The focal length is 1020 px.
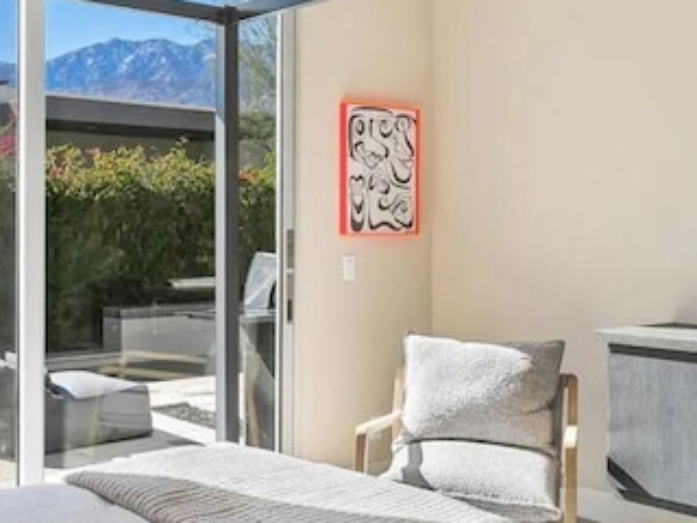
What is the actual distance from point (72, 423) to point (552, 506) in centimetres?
179

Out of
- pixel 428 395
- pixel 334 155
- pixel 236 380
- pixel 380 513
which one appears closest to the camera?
pixel 380 513

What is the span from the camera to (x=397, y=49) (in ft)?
15.9

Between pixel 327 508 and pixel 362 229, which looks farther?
pixel 362 229

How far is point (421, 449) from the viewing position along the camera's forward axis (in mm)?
3802

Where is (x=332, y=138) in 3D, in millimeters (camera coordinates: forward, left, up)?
(4612, 74, 562)

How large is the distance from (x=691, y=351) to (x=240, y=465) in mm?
1822

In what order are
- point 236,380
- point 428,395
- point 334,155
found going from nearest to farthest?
point 236,380, point 428,395, point 334,155

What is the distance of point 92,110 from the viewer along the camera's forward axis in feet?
12.8

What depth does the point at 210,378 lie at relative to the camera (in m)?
4.30

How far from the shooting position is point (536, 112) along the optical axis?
456cm

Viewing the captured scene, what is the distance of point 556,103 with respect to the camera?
448 cm

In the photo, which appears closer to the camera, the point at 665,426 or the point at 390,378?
the point at 665,426

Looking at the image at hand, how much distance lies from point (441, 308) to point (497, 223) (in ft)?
1.83

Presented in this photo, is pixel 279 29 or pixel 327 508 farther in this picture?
pixel 279 29

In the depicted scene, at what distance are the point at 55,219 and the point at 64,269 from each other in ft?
0.62

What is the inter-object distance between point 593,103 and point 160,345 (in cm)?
209

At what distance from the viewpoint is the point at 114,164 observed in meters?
3.98

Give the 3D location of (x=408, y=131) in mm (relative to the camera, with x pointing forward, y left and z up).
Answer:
(4894, -290, 628)

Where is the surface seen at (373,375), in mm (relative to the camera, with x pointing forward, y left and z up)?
(4827, -119, -539)

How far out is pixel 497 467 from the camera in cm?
358

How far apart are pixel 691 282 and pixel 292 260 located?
1685 millimetres

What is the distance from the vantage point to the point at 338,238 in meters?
4.66
